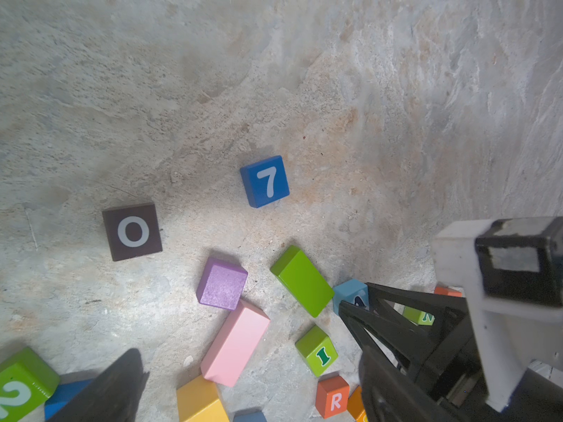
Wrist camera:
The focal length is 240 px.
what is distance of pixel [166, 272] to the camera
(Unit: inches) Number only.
6.2

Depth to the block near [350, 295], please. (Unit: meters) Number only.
0.224

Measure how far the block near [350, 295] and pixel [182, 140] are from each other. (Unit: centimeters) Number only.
18.9

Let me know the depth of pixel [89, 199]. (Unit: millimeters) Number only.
131

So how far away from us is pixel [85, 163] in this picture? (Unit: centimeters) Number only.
12.8

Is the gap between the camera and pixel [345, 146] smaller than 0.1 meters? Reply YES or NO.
NO.

